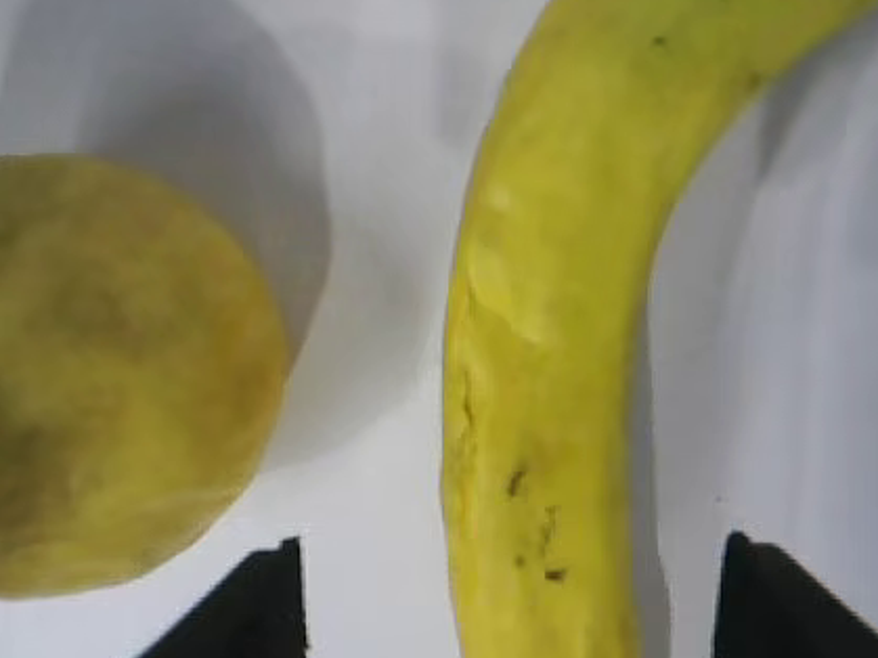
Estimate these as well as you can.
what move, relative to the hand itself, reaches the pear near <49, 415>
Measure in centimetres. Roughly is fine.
Left by 6 cm / up by 1 cm / forward by 3 cm.

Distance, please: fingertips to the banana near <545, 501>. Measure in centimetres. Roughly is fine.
Roughly 4 cm.

